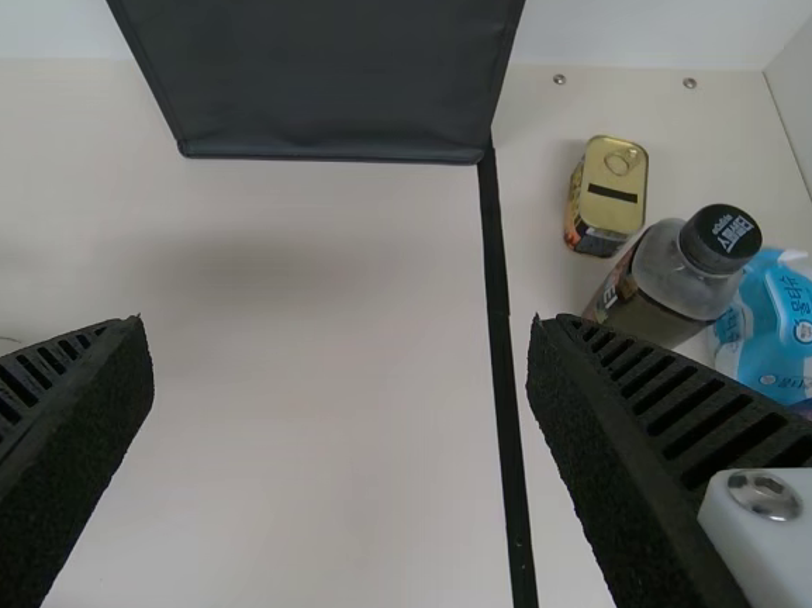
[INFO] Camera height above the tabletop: 437 millimeters
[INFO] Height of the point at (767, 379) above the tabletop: 36 millimeters
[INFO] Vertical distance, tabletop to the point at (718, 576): 373 millimeters
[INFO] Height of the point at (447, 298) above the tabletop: 0 millimeters
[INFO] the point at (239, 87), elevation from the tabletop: 87 millimeters
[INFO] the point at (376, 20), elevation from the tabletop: 158 millimeters
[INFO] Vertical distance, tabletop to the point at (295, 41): 137 millimeters
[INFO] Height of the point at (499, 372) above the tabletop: 0 millimeters
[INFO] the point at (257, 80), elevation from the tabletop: 95 millimeters
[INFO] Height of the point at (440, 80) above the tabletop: 101 millimeters
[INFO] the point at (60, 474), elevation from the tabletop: 354 millimeters
